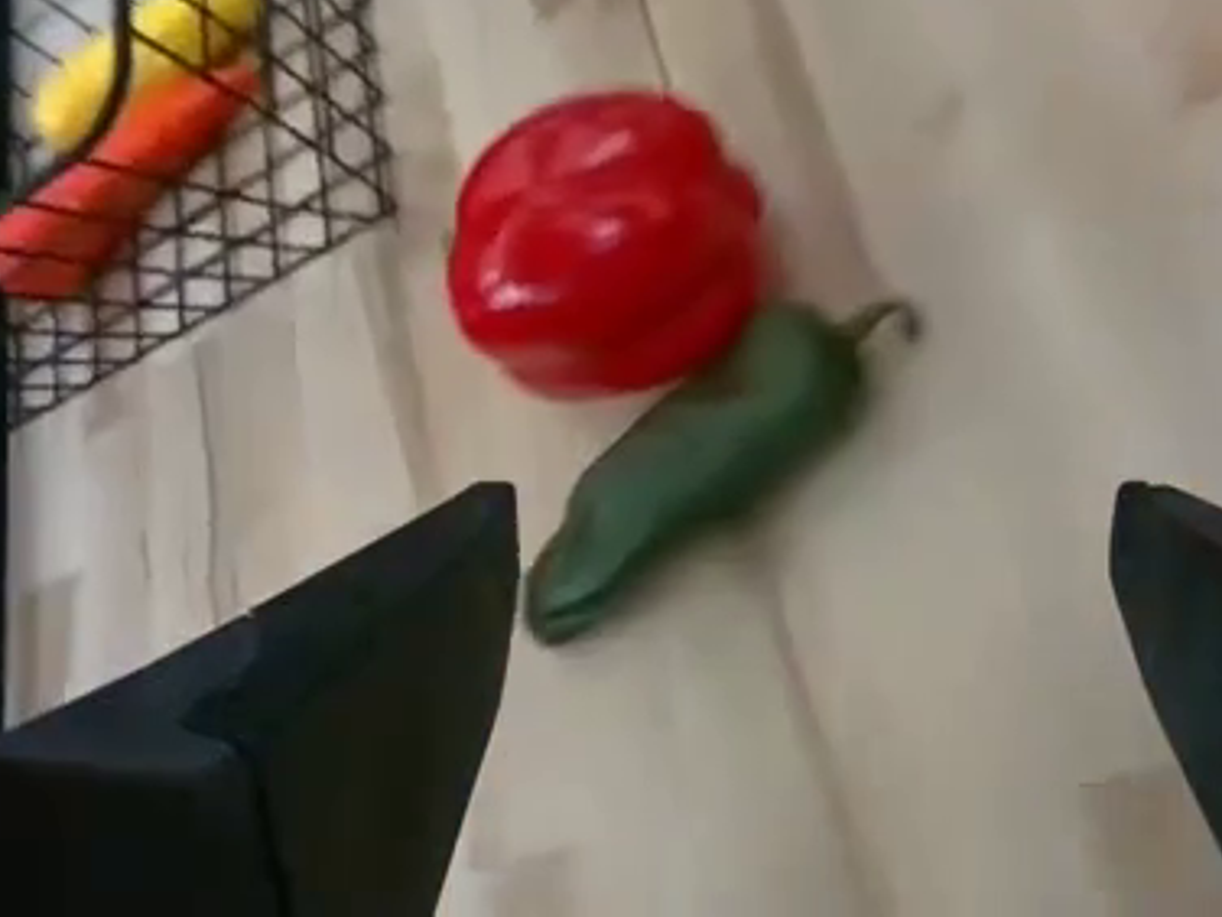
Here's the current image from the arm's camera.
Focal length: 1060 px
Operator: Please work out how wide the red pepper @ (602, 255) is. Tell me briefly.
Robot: A gripper closing on the red pepper @ (602, 255) needs an opening of about 7.9 cm.
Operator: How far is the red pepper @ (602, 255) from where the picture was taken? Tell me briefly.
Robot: In camera coordinates, the red pepper @ (602, 255) has a depth of 25.8 cm.
